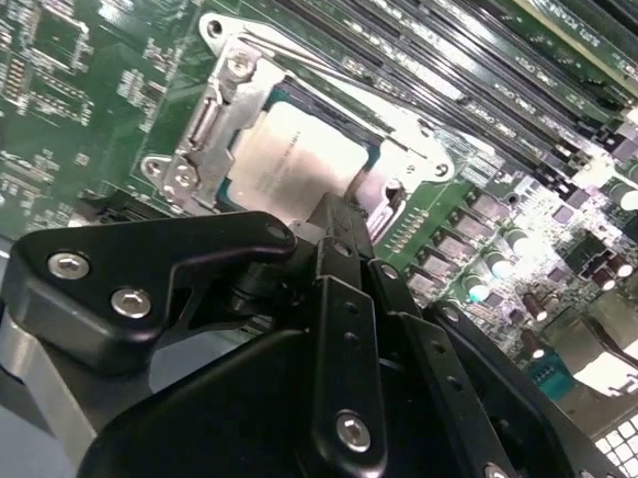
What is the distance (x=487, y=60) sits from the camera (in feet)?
0.48

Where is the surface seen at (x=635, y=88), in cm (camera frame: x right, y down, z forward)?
(10.9, -5.2, 15.2)

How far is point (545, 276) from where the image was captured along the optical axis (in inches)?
7.55

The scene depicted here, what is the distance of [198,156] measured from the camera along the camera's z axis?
0.16 metres

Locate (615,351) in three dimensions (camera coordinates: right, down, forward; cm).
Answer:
(12.0, 4.6, 17.7)

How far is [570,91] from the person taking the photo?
0.15 meters

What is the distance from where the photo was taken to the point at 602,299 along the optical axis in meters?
0.19

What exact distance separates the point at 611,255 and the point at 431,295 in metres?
0.07

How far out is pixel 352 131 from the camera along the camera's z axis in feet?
0.51

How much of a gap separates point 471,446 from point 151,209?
146 millimetres

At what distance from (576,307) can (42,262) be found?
0.686ft

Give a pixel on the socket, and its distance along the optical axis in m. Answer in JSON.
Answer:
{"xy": [213, 106], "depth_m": 0.150}

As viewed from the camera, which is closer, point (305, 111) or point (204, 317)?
point (204, 317)

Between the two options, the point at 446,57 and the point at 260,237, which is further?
the point at 446,57

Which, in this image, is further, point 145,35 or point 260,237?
point 145,35

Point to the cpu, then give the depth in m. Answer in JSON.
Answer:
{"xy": [288, 158], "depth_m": 0.157}

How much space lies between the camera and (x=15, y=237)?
0.599 feet

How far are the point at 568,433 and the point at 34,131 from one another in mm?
193

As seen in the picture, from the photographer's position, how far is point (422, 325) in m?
0.10
